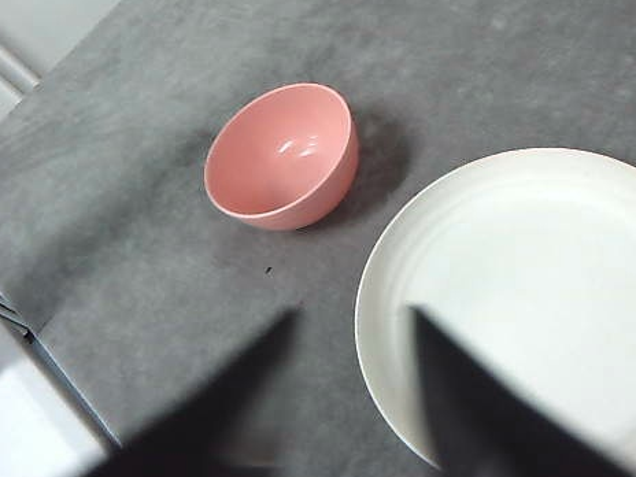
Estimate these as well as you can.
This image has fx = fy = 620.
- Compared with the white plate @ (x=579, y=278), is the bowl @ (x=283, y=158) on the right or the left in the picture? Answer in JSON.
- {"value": "left"}
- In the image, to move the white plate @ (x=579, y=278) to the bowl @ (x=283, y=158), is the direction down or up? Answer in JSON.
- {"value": "up"}
